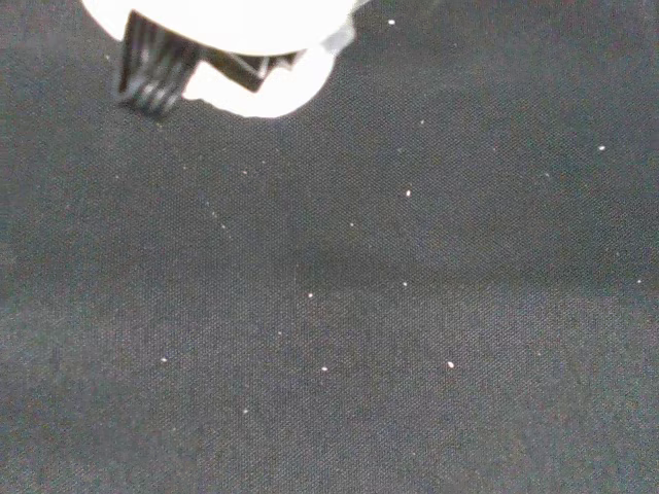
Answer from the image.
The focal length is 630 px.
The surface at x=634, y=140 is 0 millimeters above the table.
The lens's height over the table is 174 millimeters.
